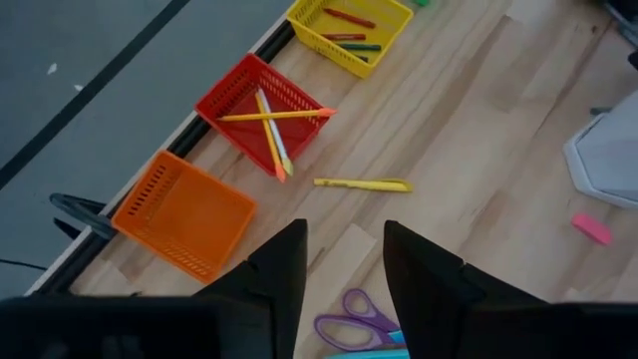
From the camera, how far is the orange bin at pixel (184, 213)? Give it in m. A rough figure will do. Reply in plain English.
Somewhere near 0.45 m.
distance from camera to pixel (466, 126)? Give it in m. A rough figure will do. Reply in plain English.
Roughly 0.47 m.
In terms of depth, which comes first from the camera: pixel (163, 216) or pixel (119, 138)? Reply in plain English.
Pixel (163, 216) is closer to the camera.
What's the as-the-crow-flies distance from pixel (76, 25) to the orange bin at pixel (184, 213)? Give it in m. A rough figure will do. Reply in plain English.
The distance is about 1.64 m.
Depth reading at pixel (76, 25)? Give it in m. A rough figure will do. Reply in plain English.
About 1.51 m from the camera.
How far is pixel (402, 183) away from pixel (544, 30)? Give it in m. A rough figure will do. Reply in plain English.
They're about 0.35 m apart.
